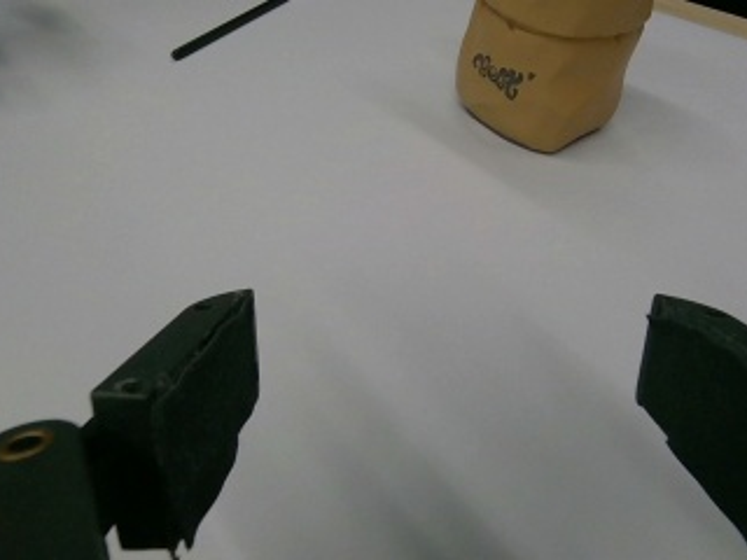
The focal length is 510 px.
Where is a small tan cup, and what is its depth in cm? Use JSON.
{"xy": [545, 47], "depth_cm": 21.7}
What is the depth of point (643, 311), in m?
0.185
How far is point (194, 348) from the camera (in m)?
0.074
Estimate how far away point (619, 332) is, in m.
0.179
